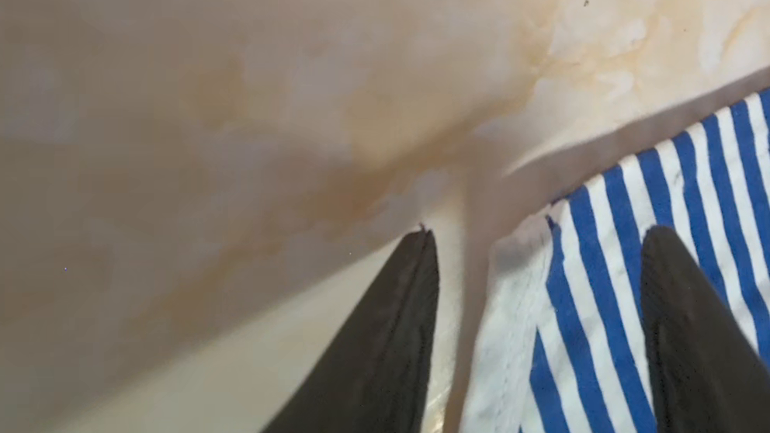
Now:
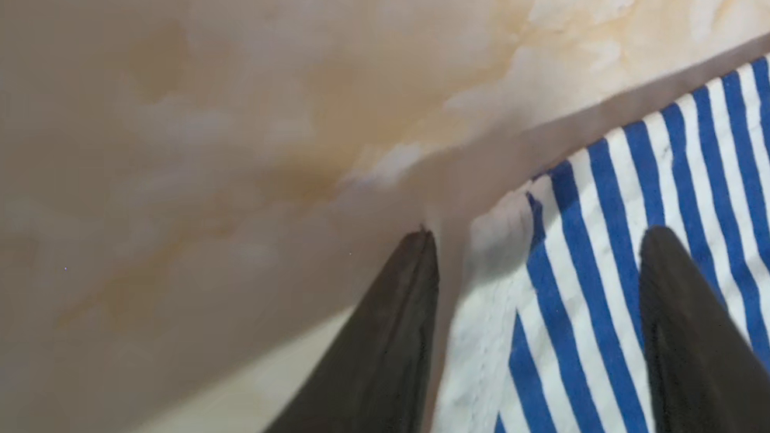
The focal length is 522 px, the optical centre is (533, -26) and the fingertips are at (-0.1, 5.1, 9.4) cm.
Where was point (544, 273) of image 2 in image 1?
[562, 293]
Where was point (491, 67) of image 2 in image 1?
[514, 98]
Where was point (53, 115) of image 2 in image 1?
[125, 140]
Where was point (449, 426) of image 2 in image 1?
out of view
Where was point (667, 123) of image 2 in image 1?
[678, 150]
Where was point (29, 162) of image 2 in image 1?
[102, 182]
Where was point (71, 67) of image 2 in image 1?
[140, 98]
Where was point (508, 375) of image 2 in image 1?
[528, 390]
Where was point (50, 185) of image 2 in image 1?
[121, 202]
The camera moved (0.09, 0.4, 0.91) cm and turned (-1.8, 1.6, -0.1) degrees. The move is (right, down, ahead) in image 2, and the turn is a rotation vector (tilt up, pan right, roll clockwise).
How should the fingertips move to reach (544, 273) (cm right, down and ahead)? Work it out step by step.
Same point in image 1: (562, 293)
Lens distortion: small
With the camera's turn undone = (562, 293) rotated by (1.8, -1.6, 0.1) degrees = (546, 271)
Shift in x = 546 - 544 = 2 px, too small to triangulate
Depth ≈ 10.8 cm
Right of the camera ≈ 0.2 cm
Down from the camera ≈ 5.8 cm
Offset = (right, down, depth) - fingertips = (0.2, 5.8, 10.8) - (-0.1, 5.1, 9.4) = (0.3, 0.7, 1.4) cm
Would closing now pinch that exact spot? maybe
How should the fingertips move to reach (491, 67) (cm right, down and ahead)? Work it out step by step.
Same point in image 1: (514, 98)
Lens distortion: small, but non-square pixels can throw off triangulation
Depth ≈ 10.8 cm
Right of the camera = (x - centre x) · depth / focal length = (491 - 533) · 10.8 / 522 = -0.9 cm
Down from the camera = (y - centre y) · depth / focal length = (67 - (-26)) · 10.8 / 522 = 1.9 cm
Offset = (right, down, depth) - fingertips = (-0.9, 1.9, 10.8) - (-0.1, 5.1, 9.4) = (-0.8, -3.2, 1.4) cm
Would closing now pinch that exact spot? no
